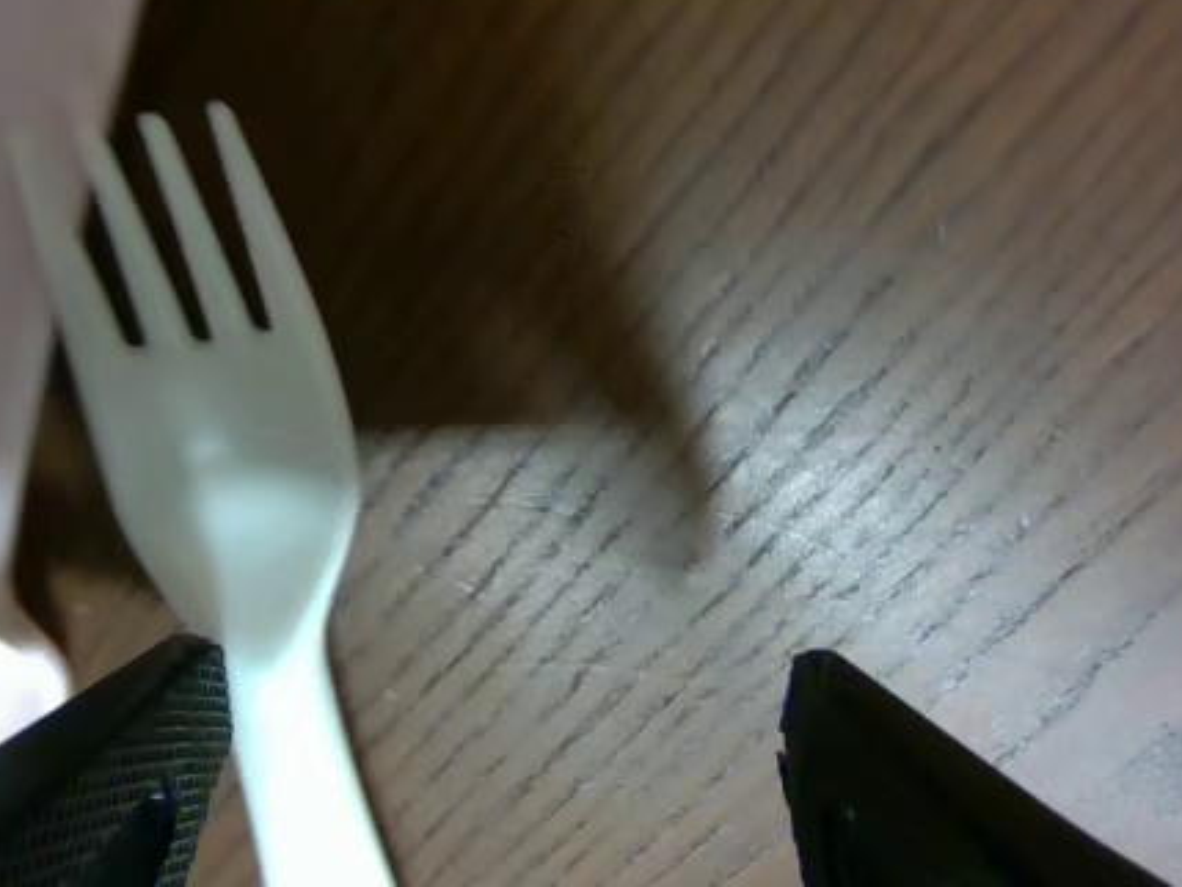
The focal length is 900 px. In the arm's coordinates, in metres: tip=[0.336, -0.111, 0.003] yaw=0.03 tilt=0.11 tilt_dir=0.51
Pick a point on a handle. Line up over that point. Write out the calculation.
Handle: pixel (315, 833)
Where the gripper would land: (485, 619)
Gap right in the image ≈ -0.024 m
Gap up in the image ≈ -0.034 m
Image right, in the arm's axes = (cos(yaw), sin(yaw)) = (cos(0.03), sin(0.03)) = (1.000, 0.030)
Image up, in the arm's axes = (-sin(yaw), cos(yaw)) = (-0.030, 1.000)
Move = gap right × image right + gap up × image up = -0.024 × (1.000, 0.030) + (-0.034) × (-0.030, 1.000) = (-0.023, -0.035) m
Goal = tip + move = (0.336, -0.111) + (-0.023, -0.035) = (0.313, -0.146) m
Length of the move = √((-0.023)² + (-0.035)²) = 0.042 m
Lined up already (within 0.02 m)? 0.042 ≥ 0.02, so no
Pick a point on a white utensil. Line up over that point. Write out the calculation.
White utensil: pixel (221, 431)
Where the gripper would land: (485, 619)
Gap right in the image ≈ -0.029 m
Gap up in the image ≈ 0.027 m
Image right, in the arm's axes = (cos(yaw), sin(yaw)) = (cos(0.03), sin(0.03)) = (1.000, 0.030)
Image up, in the arm's axes = (-sin(yaw), cos(yaw)) = (-0.030, 1.000)
Move = gap right × image right + gap up × image up = -0.029 × (1.000, 0.030) + 0.027 × (-0.030, 1.000) = (-0.030, 0.026) m
Goal = tip + move = (0.336, -0.111) + (-0.030, 0.026) = (0.306, -0.085) m
Length of the move = √((-0.030)² + 0.026²) = 0.040 m
Lined up already (within 0.02 m)? 0.040 ≥ 0.02, so no
